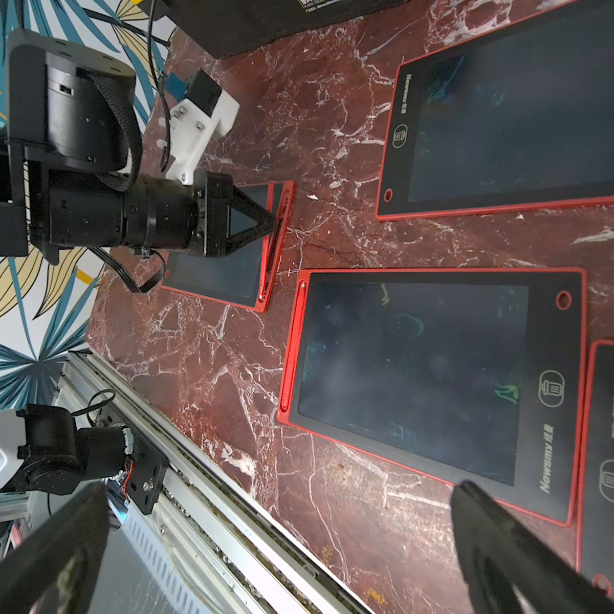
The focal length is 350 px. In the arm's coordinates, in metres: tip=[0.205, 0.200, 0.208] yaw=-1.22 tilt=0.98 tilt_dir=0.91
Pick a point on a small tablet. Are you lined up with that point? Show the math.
Small tablet: pixel (434, 361)
Going straight down, the gripper lands at: (453, 455)
Offset right in the image ≈ -0.004 m
Offset up in the image ≈ 0.061 m
Image right, in the arm's axes = (cos(yaw), sin(yaw)) = (cos(-1.22), sin(-1.22)) = (0.344, -0.939)
Image up, in the arm's axes = (-sin(yaw), cos(yaw)) = (0.939, 0.344)
Move = offset right × image right + offset up × image up = -0.004 × (0.344, -0.939) + 0.061 × (0.939, 0.344) = (0.056, 0.025) m
Target = tip + move = (0.205, 0.200) + (0.056, 0.025) = (0.261, 0.225) m
Length of the move = √(0.056² + 0.025²) = 0.061 m
Lined up (within 0.02 m)? 0.061 ≥ 0.02, so no
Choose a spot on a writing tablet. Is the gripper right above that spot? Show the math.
Writing tablet: pixel (608, 101)
Going straight down, the gripper lands at: (453, 455)
Offset right in the image ≈ 0.124 m
Offset up in the image ≈ 0.204 m
Image right, in the arm's axes = (cos(yaw), sin(yaw)) = (cos(-1.22), sin(-1.22)) = (0.344, -0.939)
Image up, in the arm's axes = (-sin(yaw), cos(yaw)) = (0.939, 0.344)
Move = offset right × image right + offset up × image up = 0.124 × (0.344, -0.939) + 0.204 × (0.939, 0.344) = (0.234, -0.046) m
Target = tip + move = (0.205, 0.200) + (0.234, -0.046) = (0.439, 0.154) m
Length of the move = √(0.234² + (-0.046)²) = 0.238 m
Lined up (within 0.02 m)? 0.238 ≥ 0.02, so no
